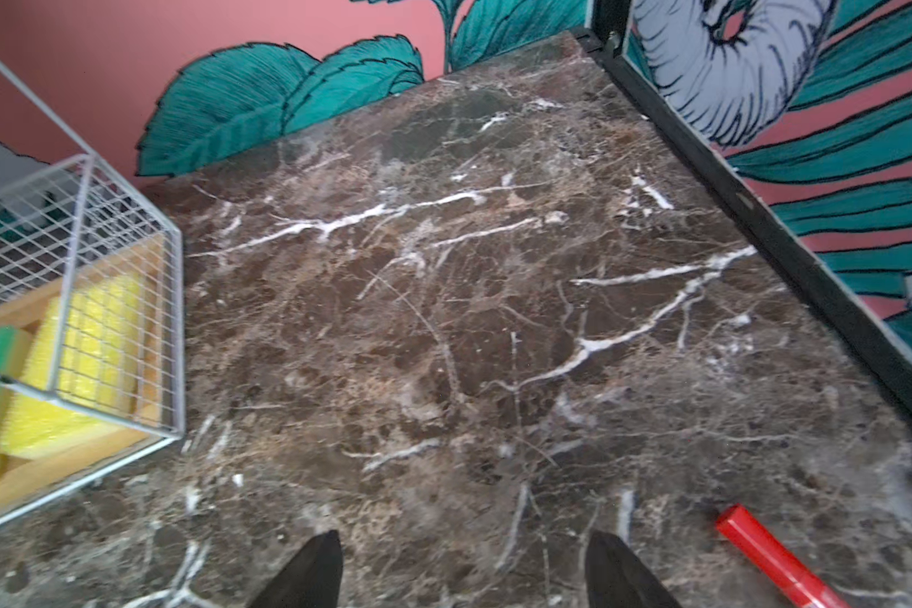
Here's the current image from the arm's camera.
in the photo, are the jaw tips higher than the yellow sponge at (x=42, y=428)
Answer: No
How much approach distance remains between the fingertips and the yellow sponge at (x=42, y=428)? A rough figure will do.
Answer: Around 13 cm
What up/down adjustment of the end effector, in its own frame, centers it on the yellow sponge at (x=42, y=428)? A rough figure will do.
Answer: Down: 6 cm
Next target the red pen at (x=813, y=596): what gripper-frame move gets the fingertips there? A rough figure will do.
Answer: Right: 15 cm, then down: 7 cm, then forward: 3 cm
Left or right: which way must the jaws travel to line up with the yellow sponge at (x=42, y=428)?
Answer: Left
